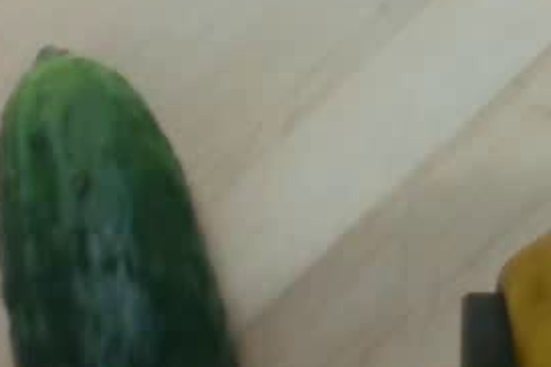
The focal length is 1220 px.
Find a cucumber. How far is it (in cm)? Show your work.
Location: (122, 347)
Edge pixels: (13, 344), (222, 307)
Apparent size = sqrt((222 - 13)^2 + (344 - 307)^2) = 212 px
True size ≈ 3.8 cm
Depth = focal length * true size / apparent size = 1220 * 3.8 / 212 = 21.9 cm
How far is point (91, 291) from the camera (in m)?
0.226
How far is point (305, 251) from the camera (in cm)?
25.7
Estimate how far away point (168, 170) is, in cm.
24.4
